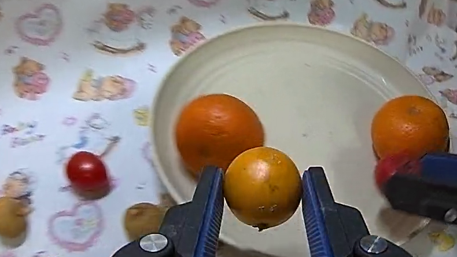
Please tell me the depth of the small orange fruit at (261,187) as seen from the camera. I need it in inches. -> The depth is 4.4 inches.
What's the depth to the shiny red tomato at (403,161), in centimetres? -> Estimated at 18.7 centimetres.
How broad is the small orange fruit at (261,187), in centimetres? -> About 2.7 centimetres, judging by the image.
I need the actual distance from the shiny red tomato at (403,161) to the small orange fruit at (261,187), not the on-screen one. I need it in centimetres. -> approx 11.1 centimetres
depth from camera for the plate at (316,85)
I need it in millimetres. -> Its depth is about 266 millimetres.
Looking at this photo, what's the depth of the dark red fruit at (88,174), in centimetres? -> I'd say 18.3 centimetres.
